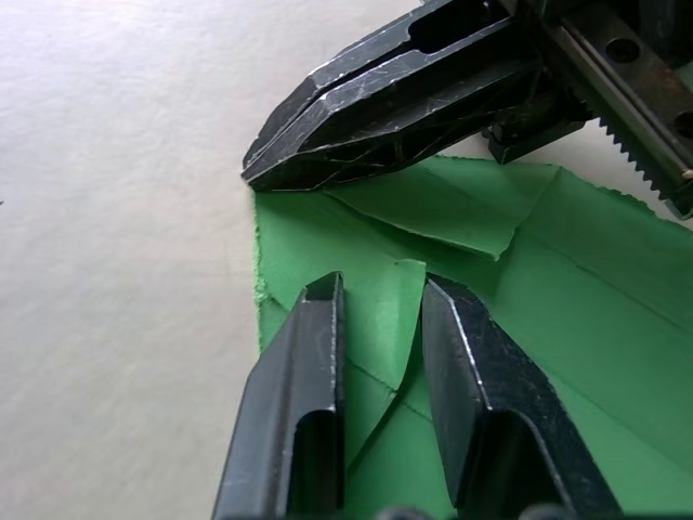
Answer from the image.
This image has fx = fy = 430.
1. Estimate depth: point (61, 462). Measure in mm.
79 mm
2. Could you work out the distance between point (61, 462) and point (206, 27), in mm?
134 mm
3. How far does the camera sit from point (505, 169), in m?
0.133 m
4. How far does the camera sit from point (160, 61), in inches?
5.2 in
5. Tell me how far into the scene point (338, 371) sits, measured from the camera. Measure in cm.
6.5 cm
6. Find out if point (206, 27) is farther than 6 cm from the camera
yes
